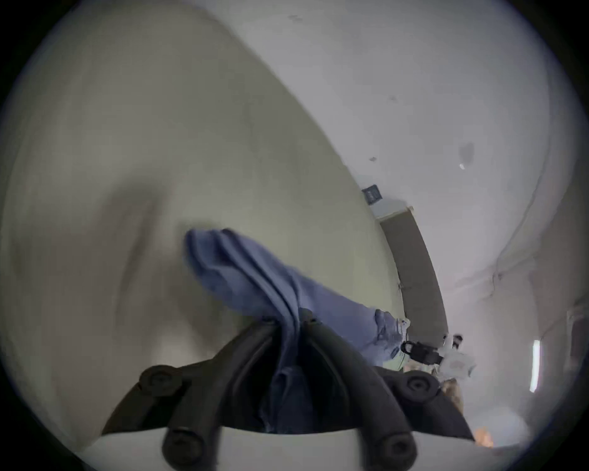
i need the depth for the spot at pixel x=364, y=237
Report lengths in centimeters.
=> 66.1 cm
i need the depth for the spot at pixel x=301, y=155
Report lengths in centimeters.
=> 43.2 cm
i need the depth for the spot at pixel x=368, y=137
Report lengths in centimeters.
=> 92.3 cm
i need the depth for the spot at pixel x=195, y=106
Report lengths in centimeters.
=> 17.4 cm
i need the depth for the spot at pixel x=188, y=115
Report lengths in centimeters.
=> 16.2 cm
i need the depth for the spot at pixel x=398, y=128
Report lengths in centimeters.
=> 84.4 cm
